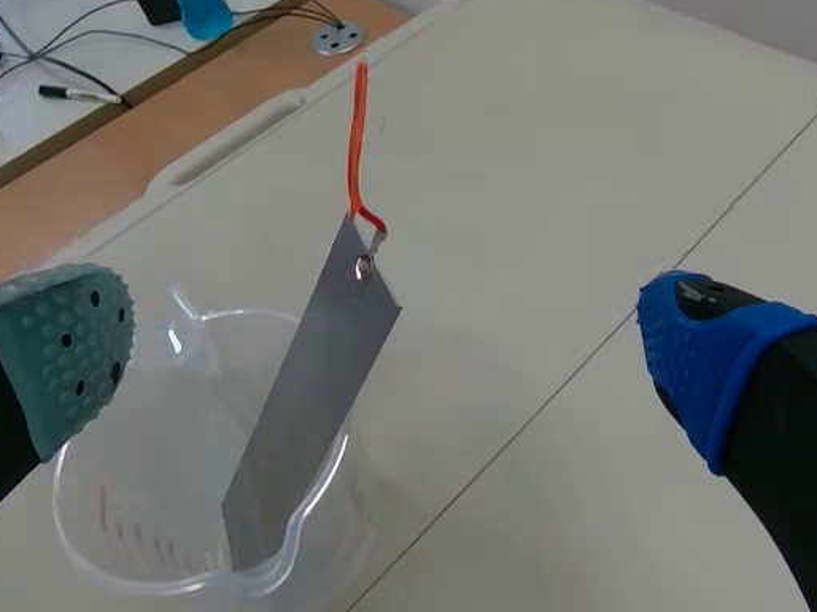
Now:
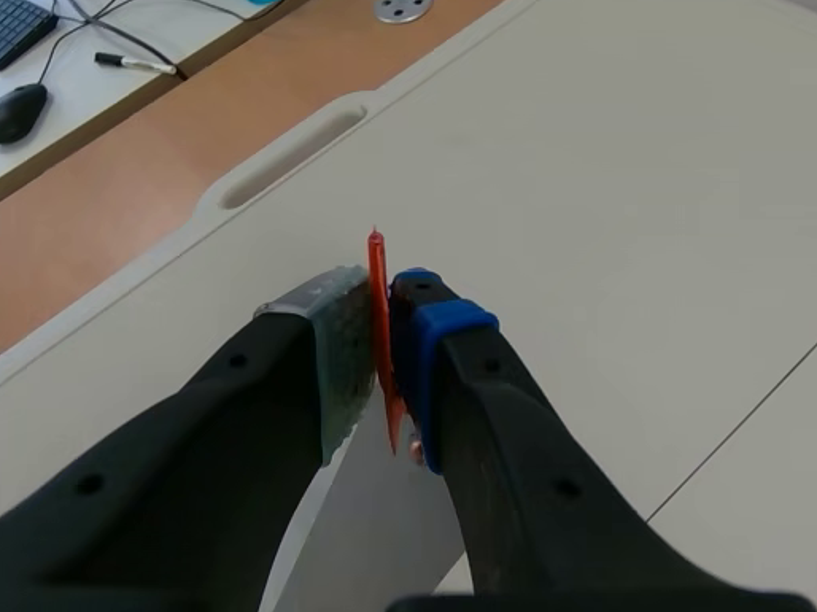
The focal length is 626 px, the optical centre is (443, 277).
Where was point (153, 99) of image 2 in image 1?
[99, 126]
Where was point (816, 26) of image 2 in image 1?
[680, 23]
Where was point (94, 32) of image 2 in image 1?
[38, 67]
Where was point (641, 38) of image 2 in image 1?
[539, 37]
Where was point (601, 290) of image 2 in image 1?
[508, 229]
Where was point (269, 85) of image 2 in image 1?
[213, 110]
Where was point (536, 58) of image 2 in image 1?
[451, 54]
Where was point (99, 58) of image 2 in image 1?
[43, 90]
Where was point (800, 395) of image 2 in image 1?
hidden
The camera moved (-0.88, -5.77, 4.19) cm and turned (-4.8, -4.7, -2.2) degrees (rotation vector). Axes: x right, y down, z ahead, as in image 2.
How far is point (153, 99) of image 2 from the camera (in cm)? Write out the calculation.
In image 1: (99, 126)
Lens distortion: small
Without the rotation = (99, 126) rotated by (4.8, 4.7, 2.2) degrees = (163, 65)
Shift in y = 65 - 99 = -34 px
Pixels from centre = 65 - 277 = -212 px
Depth = (focal length * move down - pixels from centre * move ahead) / shift = (626 * (-5.77) - (-212) * 4.19) / (-34) = (-3612.02 - (-888.28)) / (-34) = -2723.74 / (-34) = 80.1 cm
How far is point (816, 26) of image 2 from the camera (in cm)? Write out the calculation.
In image 1: (680, 23)
Lens distortion: small
Without the rotation = (680, 23) rotated by (4.8, 4.7, 2.2) degrees = (763, -40)
Shift in y = -40 - 26 = -66 px
Pixels from centre = -40 - 277 = -317 px
Depth = (focal length * move down - pixels from centre * move ahead) / shift = (626 * (-5.77) - (-317) * 4.19) / (-66) = (-3612.02 - (-1328.23)) / (-66) = -2283.79 / (-66) = 34.6 cm
